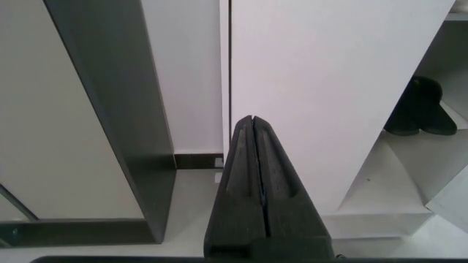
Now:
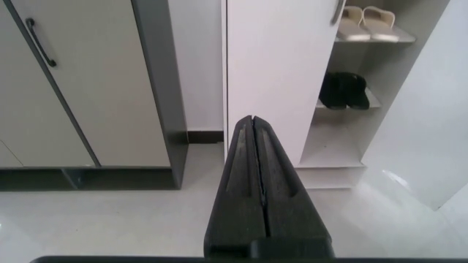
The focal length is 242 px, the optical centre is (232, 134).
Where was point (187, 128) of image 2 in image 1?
[174, 151]
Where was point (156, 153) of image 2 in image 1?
[118, 202]
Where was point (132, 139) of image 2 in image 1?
[77, 185]
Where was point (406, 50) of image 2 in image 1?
out of view
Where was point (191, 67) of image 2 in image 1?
[175, 68]
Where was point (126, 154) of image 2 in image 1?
[72, 204]
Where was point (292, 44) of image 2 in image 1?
[359, 24]
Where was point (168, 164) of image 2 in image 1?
[139, 214]
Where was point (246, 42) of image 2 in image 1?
[268, 20]
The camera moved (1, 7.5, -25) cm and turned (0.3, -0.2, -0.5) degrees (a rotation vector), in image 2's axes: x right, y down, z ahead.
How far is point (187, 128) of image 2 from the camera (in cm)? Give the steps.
Same point in image 1: (174, 151)
Lens distortion: small
Without the rotation = (174, 151) rotated by (-0.3, 0.2, 0.5) degrees = (175, 152)
Shift in y = 152 - 128 = 24 px
Pixels from centre = 152 - 134 = 18 px
Depth = (focal length * move down - pixels from centre * move ahead) / shift = (242 * 7.5 - 18 * (-25)) / 24 = (1815 - (-450)) / 24 = 2265 / 24 = 94.4 cm
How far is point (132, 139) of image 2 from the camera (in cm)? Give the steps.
Same point in image 1: (77, 185)
Lens distortion: small
Without the rotation = (77, 185) rotated by (-0.3, 0.2, 0.5) degrees = (78, 185)
Shift in x = 78 - 132 = -54 px
Pixels from centre = 78 - 232 = -154 px
Depth = (focal length * move right - pixels from centre * move ahead) / shift = (242 * 1 - (-154) * (-25)) / (-54) = (242 - 3850) / (-54) = -3608 / (-54) = 66.8 cm
